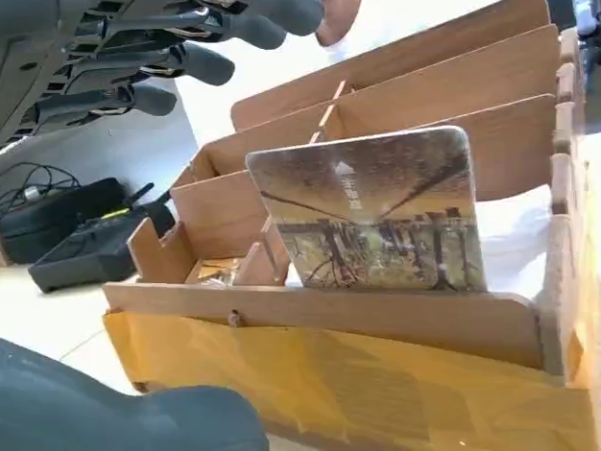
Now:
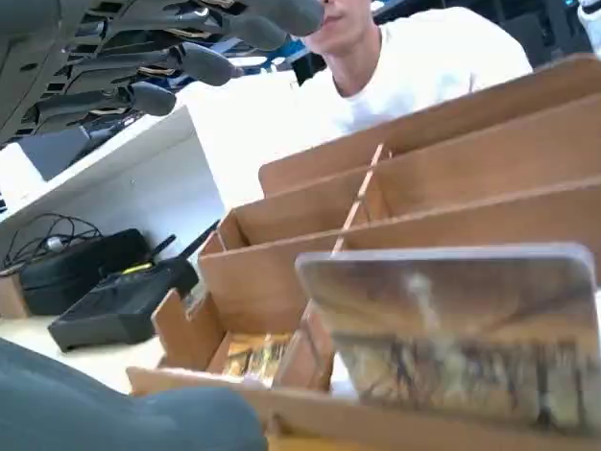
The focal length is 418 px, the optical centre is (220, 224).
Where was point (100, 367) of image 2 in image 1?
[82, 305]
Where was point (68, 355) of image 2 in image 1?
[50, 295]
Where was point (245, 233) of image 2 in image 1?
[216, 169]
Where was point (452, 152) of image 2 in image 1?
[405, 84]
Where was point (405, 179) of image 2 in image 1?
[363, 112]
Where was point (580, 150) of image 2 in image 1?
[515, 81]
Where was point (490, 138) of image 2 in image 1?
[439, 71]
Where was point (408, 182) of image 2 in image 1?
[366, 115]
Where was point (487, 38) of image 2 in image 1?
out of view
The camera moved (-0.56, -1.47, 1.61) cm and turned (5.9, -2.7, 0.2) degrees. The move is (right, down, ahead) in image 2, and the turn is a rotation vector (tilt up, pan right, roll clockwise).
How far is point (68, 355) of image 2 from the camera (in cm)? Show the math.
Match in image 1: (50, 295)
Lens distortion: small
Without the rotation = (50, 295) rotated by (-5.9, 2.7, -0.2) degrees = (69, 339)
Disparity in y = 339 - 355 = -16 px
Pixels from centre = 339 - 224 = 115 px
Depth = (focal length * move down - pixels from centre * move ahead) / disparity = (418 * (-1.47) - 115 * 1.61) / (-16) = (-614.46 - 185.15) / (-16) = -799.61 / (-16) = 50.0 cm
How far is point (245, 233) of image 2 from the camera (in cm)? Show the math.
Match in image 1: (216, 169)
Lens distortion: small
Without the rotation = (216, 169) rotated by (-5.9, 2.7, -0.2) degrees = (236, 212)
Disparity in y = 212 - 233 = -21 px
Pixels from centre = 212 - 224 = -12 px
Depth = (focal length * move down - pixels from centre * move ahead) / disparity = (418 * (-1.47) - (-12) * 1.61) / (-21) = (-614.46 - (-19.32)) / (-21) = -595.14 / (-21) = 28.3 cm
